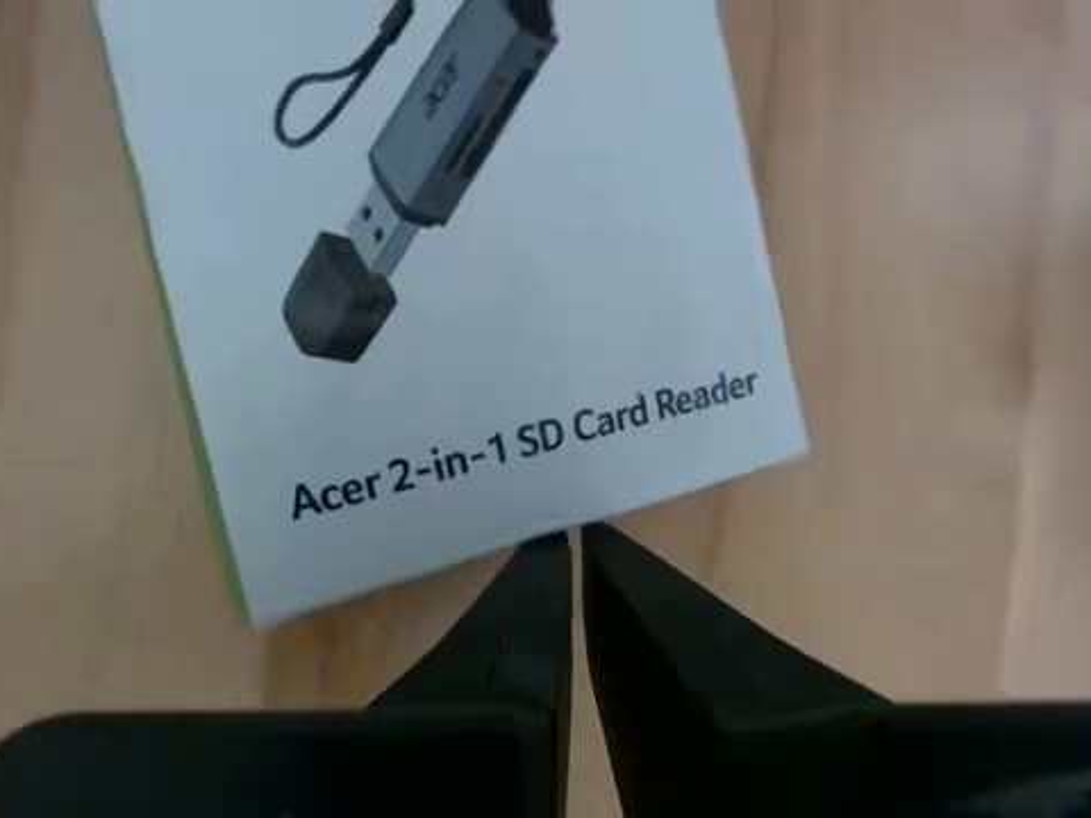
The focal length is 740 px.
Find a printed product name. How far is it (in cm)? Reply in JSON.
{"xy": [544, 437], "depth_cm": 10.0}
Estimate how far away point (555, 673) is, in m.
0.064
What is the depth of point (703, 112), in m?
0.105
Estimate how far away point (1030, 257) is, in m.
0.147
